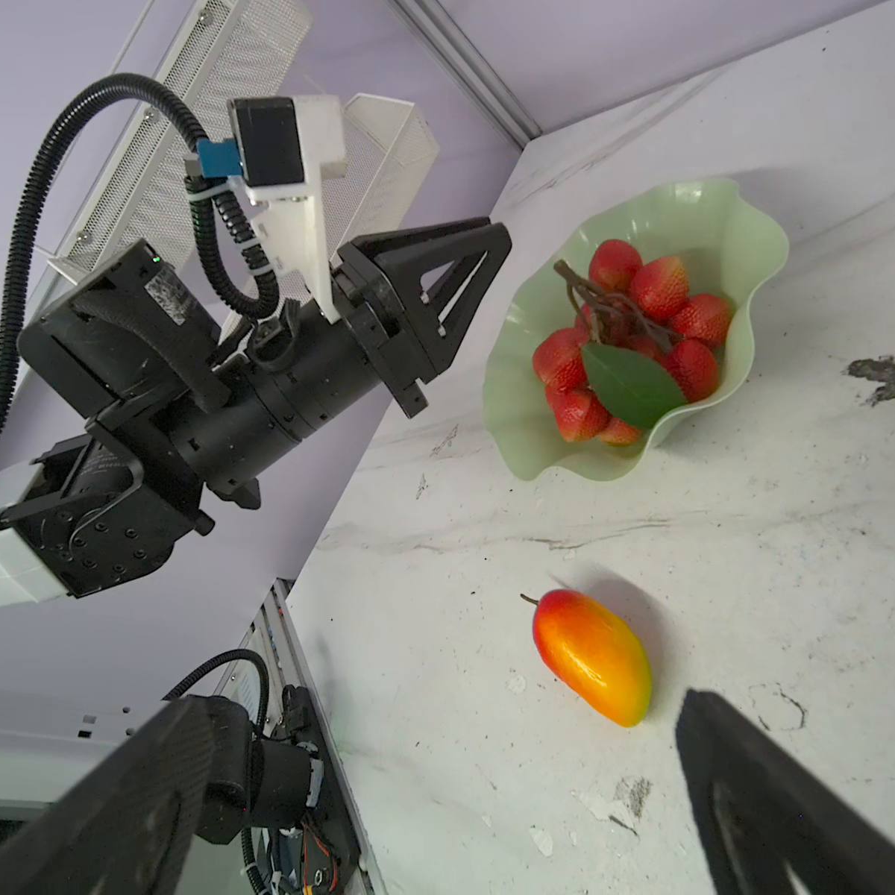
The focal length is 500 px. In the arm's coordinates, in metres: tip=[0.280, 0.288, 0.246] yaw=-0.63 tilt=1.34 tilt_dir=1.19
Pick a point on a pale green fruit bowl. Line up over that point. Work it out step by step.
Pale green fruit bowl: pixel (696, 221)
Going straight down, the gripper lands at: (842, 838)
Gap right in the image ~ 0.086 m, after correcting for the viewing angle (in raw pixels, the point is left of the landing spot)
Gap up in the image ~ 0.309 m
Image right, in the arm's axes = (cos(yaw), sin(yaw)) = (cos(-0.63), sin(-0.63)) = (0.808, -0.589)
Image up, in the arm's axes = (-sin(yaw), cos(yaw)) = (0.589, 0.808)
Move = gap right * image right + gap up * image up = 0.086 * (0.808, -0.589) + 0.309 * (0.589, 0.808) = (0.251, 0.199) m
Goal = tip + move = (0.280, 0.288) + (0.251, 0.199) = (0.531, 0.487) m
Length of the move = sqrt(0.251**2 + 0.199**2) = 0.320 m
Lined up before moving (within 0.02 m)? 0.320 >= 0.02, so no
